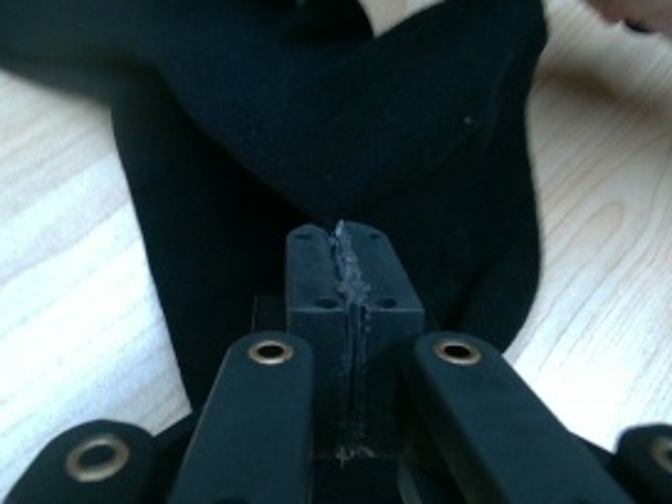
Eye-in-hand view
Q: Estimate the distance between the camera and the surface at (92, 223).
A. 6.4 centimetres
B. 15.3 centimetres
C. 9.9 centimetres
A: B
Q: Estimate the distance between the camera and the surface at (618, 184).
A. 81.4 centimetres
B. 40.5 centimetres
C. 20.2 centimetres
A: C
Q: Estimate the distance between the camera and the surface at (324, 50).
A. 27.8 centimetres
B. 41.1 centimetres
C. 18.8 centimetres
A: C
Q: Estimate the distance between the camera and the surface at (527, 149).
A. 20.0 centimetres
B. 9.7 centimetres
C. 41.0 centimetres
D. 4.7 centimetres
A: A
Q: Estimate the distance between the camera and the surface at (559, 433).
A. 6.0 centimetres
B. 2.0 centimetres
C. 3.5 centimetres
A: A
